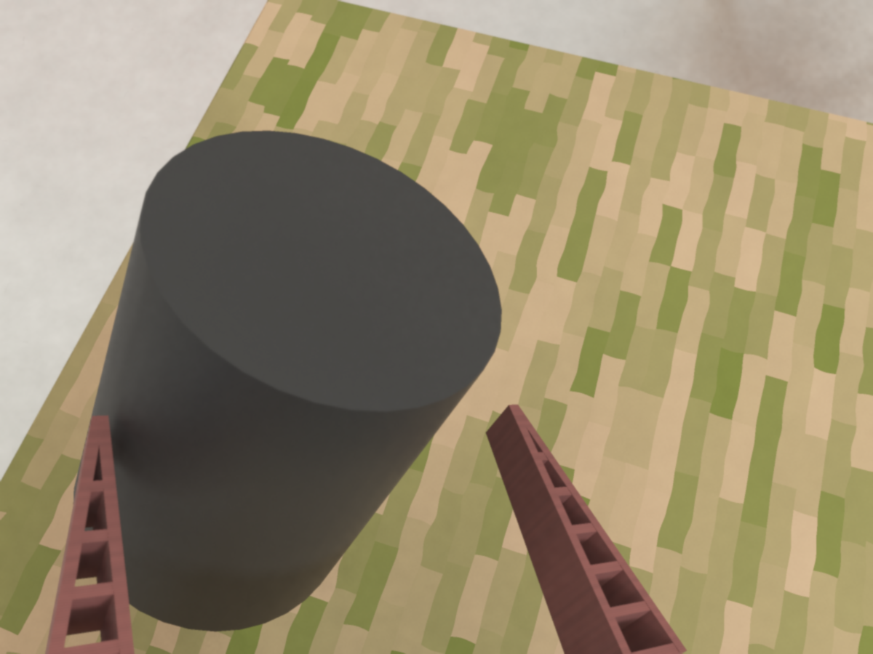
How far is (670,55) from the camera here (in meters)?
1.276

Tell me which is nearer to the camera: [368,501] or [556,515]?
[368,501]

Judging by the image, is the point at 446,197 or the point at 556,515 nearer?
the point at 556,515

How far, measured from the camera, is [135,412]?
16.8 cm

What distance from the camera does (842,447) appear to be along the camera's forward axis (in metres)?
0.315

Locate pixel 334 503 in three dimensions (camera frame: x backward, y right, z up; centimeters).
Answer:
(-17.5, -2.2, -3.7)

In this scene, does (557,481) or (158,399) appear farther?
(557,481)

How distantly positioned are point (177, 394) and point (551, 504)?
0.102 meters

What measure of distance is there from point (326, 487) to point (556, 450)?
6.42 inches

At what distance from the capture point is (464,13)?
1.318 m

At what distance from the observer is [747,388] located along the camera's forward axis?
325 millimetres

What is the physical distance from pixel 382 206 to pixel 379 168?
14mm

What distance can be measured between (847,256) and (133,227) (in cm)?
100.4

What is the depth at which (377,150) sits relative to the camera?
37.7cm

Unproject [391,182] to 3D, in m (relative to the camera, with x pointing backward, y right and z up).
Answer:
(-0.196, -0.011, 0.034)

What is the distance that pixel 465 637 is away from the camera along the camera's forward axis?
0.287 meters

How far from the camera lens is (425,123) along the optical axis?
38.4cm
